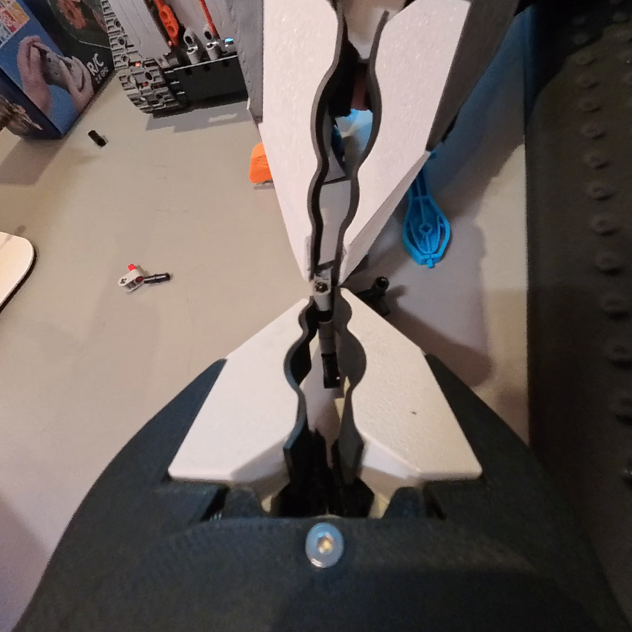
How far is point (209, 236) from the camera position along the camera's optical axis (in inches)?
8.88

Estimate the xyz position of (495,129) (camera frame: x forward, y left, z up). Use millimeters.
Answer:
(213, -122, 125)

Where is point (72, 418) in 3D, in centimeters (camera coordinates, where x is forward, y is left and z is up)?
(18.5, 13.9, -6.0)

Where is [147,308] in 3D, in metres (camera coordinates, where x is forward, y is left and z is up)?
(0.208, 0.108, 0.004)

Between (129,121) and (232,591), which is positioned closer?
(232,591)

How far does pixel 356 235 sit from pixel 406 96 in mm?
48

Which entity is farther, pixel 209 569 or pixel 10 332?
pixel 10 332

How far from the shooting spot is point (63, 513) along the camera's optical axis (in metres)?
0.16

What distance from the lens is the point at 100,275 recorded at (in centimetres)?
23.1

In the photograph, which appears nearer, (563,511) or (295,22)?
(563,511)

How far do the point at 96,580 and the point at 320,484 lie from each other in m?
0.11

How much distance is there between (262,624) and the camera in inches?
1.58

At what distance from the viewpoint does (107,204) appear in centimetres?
26.4

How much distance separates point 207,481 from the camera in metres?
0.06

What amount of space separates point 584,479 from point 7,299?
0.35 metres

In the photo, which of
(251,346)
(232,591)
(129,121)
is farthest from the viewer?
(129,121)

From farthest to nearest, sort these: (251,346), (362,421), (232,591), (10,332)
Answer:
(10,332), (251,346), (362,421), (232,591)

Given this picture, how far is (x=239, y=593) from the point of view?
43mm

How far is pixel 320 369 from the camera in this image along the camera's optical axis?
0.17 metres

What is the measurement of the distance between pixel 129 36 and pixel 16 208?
0.17 meters

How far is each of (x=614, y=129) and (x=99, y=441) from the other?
0.33m

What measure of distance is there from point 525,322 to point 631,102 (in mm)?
143

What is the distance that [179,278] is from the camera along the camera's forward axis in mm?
214
